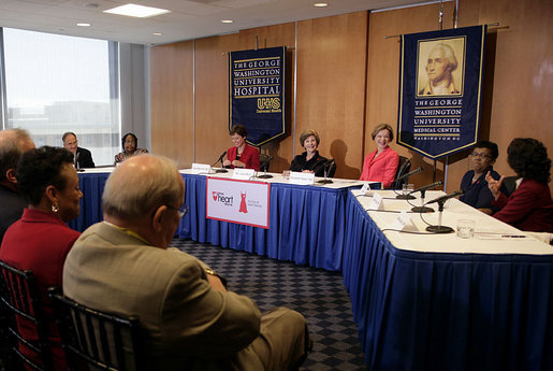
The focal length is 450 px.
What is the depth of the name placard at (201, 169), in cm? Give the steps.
Edges: (191, 168), (211, 168)
Physical size across the view ≈ 23.8 cm
Size in the image = 211 - 191 = 20 px
Distance from the camera = focal length * physical size / size in the image = 450 * 23.8 / 20 = 535.5 cm
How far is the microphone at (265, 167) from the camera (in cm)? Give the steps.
Edges: (266, 154), (264, 178)
Physical size across the view ≈ 30.4 cm
Size in the image = sqrt((266 - 264)^2 + (178 - 154)^2) = 24 px
Distance from the camera = focal length * physical size / size in the image = 450 * 30.4 / 24 = 570.0 cm
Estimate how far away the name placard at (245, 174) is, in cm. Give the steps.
Edges: (232, 172), (255, 174)
Physical size across the view ≈ 24.1 cm
Size in the image = sqrt((255 - 232)^2 + (174 - 172)^2) = 23 px
Distance from the camera = focal length * physical size / size in the image = 450 * 24.1 / 23 = 471.5 cm
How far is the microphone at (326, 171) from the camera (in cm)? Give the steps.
Edges: (333, 159), (324, 183)
Physical size across the view ≈ 27.5 cm
Size in the image = sqrt((333 - 324)^2 + (183 - 159)^2) = 26 px
Distance from the camera = focal length * physical size / size in the image = 450 * 27.5 / 26 = 476.0 cm
